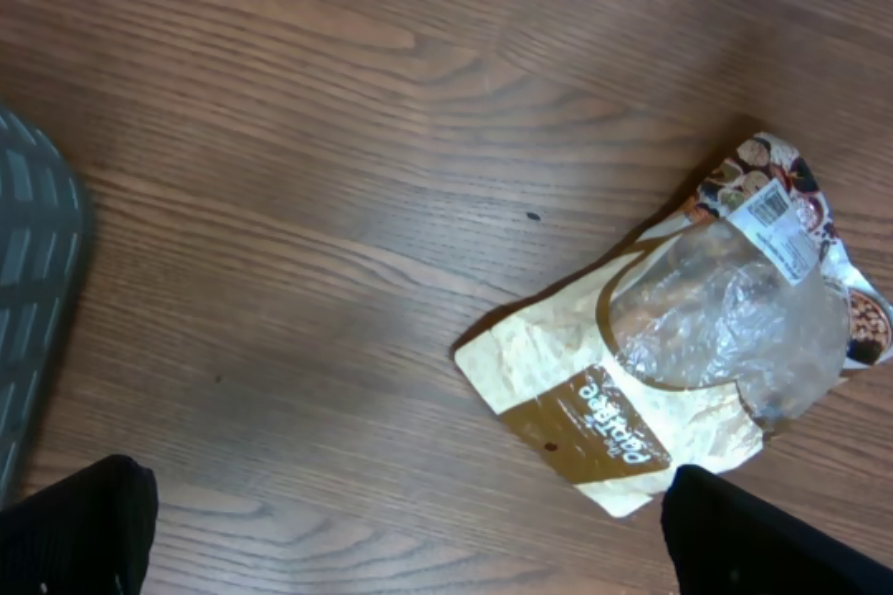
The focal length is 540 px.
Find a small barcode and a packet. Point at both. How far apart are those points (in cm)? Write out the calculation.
Small barcode: at (769, 207), depth ≈ 28.8 cm
Packet: at (644, 374), depth ≈ 27.9 cm
Offset in the image plane ≈ 11.5 cm
Depth offset = 28.8 − 27.9 = 0.9 cm
Total distance = √(offset in the image plane² + depth offset²) = √(11.5² + 0.9²) = 11.5 cm
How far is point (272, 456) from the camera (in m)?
0.313
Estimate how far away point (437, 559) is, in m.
0.327
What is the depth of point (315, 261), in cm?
30.6
